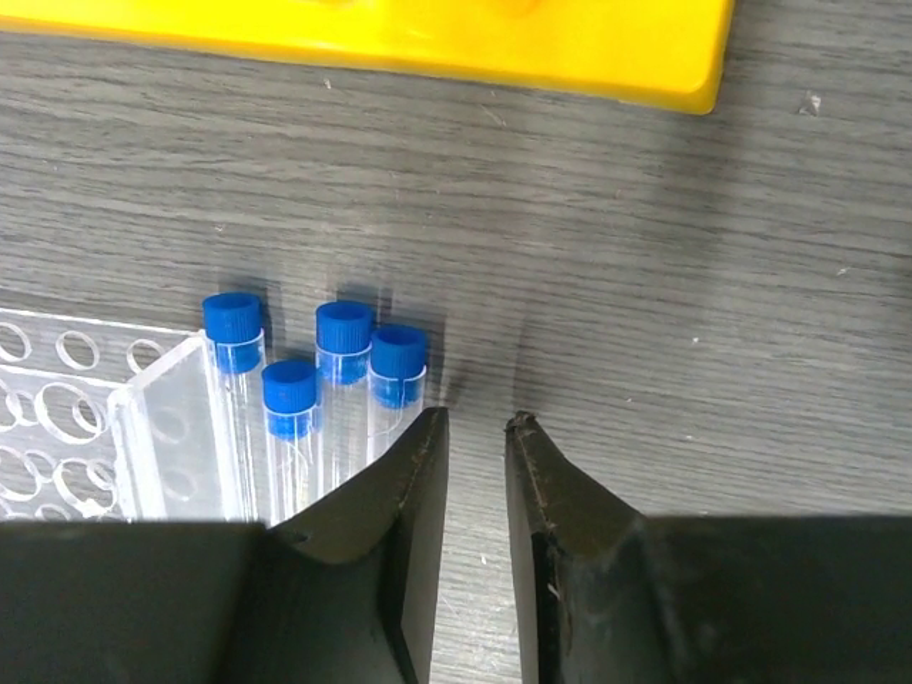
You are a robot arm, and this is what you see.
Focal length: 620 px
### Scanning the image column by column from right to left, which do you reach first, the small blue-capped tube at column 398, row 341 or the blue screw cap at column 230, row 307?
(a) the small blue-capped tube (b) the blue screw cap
a

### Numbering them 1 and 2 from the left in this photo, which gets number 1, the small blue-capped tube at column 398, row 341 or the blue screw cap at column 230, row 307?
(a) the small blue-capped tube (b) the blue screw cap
b

